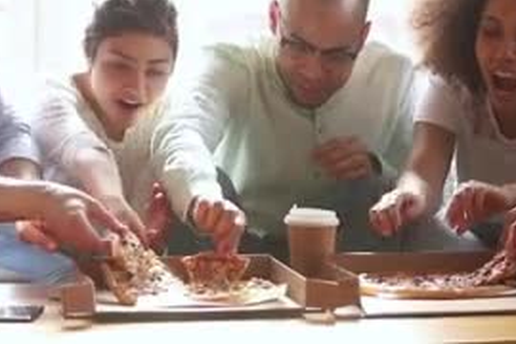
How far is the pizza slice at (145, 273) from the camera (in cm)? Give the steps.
Endpoints: (114, 236), (163, 294)
True size: about 11.2 cm
Apparent size = sqrt((163 - 114)^2 + (294 - 236)^2) = 76 px
Focal length: about 1930 px
Distance from the camera = focal length * true size / apparent size = 1930 * 11.2 / 76 = 284.4 cm
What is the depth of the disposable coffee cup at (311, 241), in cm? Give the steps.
Endpoints: (310, 207), (310, 276)
True size: about 10.7 cm
Apparent size = 276 - 207 = 69 px
Distance from the camera = focal length * true size / apparent size = 1930 * 10.7 / 69 = 299.3 cm
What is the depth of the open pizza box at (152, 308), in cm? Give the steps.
Endpoints: (60, 292), (319, 285)
True size: about 36.1 cm
Apparent size = sqrt((319 - 60)^2 + (292 - 285)^2) = 259 px
Distance from the camera = focal length * true size / apparent size = 1930 * 36.1 / 259 = 269.0 cm
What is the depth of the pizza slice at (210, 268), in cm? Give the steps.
Endpoints: (180, 261), (248, 264)
True size: about 10.3 cm
Apparent size = sqrt((248 - 180)^2 + (264 - 261)^2) = 68 px
Distance from the camera = focal length * true size / apparent size = 1930 * 10.3 / 68 = 292.3 cm
